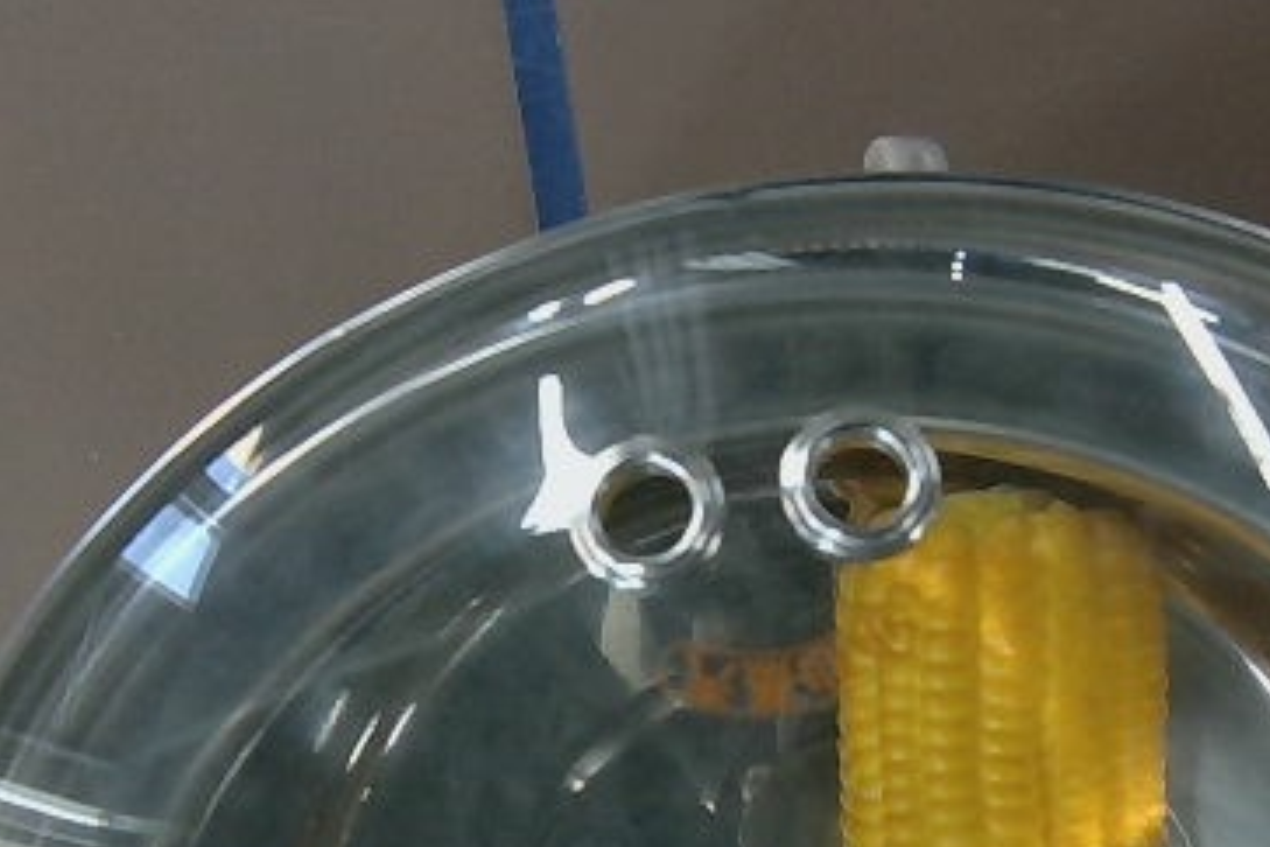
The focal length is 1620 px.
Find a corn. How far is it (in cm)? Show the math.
Pixel: (1005, 778)
Endpoints: (841, 799), (1166, 799)
Apparent size = 1166 - 841 = 325 px
True size ~ 4.8 cm
Distance from the camera = focal length * true size / apparent size = 1620 * 4.8 / 325 = 23.9 cm
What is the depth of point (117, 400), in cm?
32.7
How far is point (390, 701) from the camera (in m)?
0.227
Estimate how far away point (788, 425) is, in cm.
21.1
